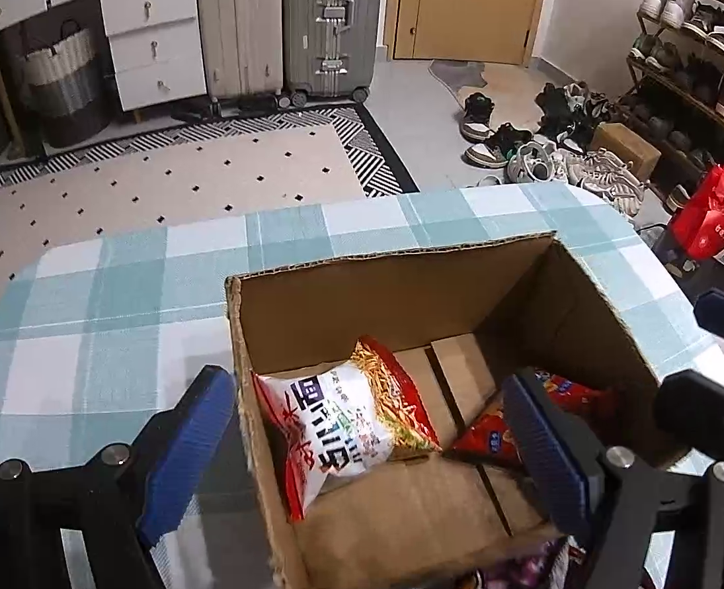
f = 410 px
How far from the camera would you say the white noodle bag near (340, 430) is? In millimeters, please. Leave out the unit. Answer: 205
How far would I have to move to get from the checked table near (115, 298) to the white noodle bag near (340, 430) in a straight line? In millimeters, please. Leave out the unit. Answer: 228
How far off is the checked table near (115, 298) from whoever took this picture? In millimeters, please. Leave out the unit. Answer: 301
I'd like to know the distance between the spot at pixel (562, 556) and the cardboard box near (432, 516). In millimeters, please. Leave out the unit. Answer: 87
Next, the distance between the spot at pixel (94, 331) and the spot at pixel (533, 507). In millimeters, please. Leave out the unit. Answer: 345
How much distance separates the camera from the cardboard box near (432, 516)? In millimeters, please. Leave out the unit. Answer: 217
